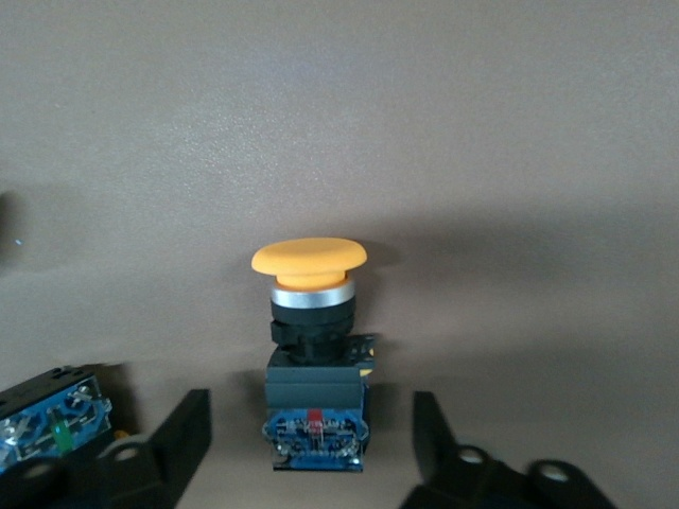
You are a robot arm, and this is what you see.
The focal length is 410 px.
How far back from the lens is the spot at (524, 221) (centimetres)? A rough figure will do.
15 cm
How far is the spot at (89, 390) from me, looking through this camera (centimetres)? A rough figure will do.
16 cm
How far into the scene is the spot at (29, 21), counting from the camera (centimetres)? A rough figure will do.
16 cm
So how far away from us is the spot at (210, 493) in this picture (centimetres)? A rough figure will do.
18 cm
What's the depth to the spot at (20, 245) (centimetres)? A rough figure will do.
17 cm
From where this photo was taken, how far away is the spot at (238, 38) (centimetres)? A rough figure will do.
15 cm
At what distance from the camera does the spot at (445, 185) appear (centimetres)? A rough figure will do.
15 cm
